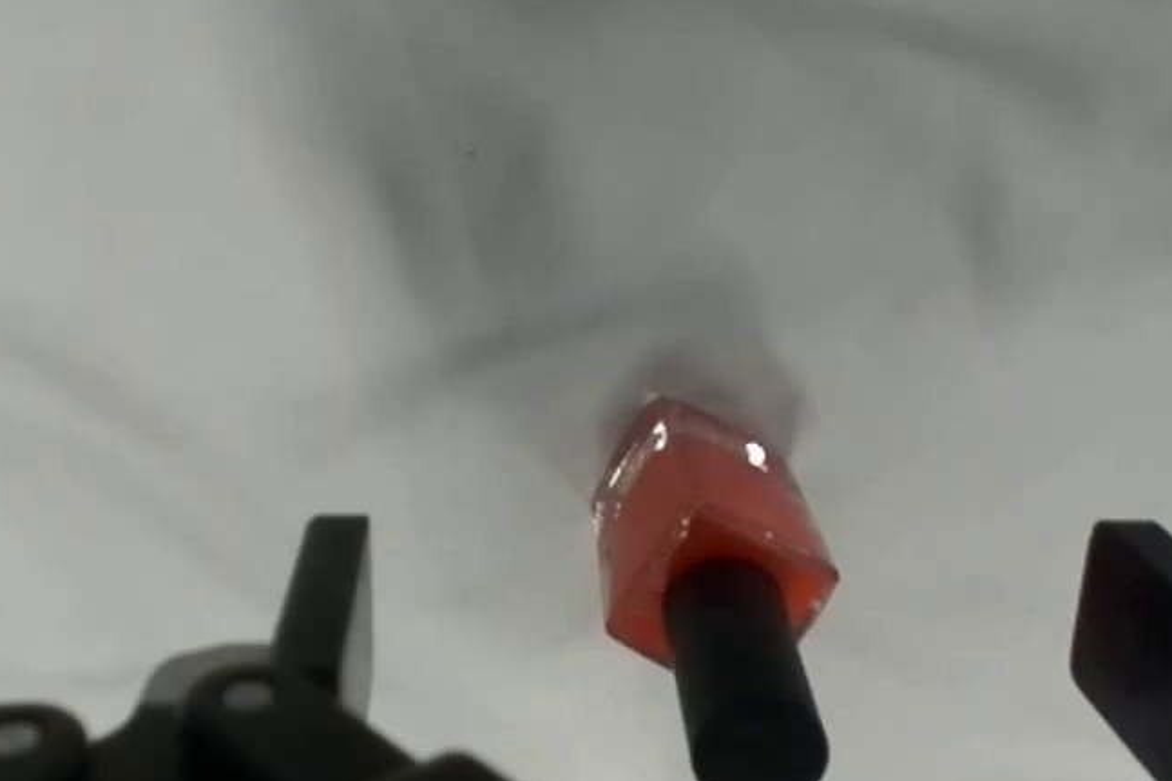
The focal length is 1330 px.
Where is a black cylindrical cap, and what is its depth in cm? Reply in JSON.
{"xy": [750, 713], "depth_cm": 16.6}
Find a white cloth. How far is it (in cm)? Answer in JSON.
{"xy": [58, 142], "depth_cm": 22.0}
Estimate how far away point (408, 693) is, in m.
0.256
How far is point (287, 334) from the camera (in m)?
0.231
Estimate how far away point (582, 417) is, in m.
0.234
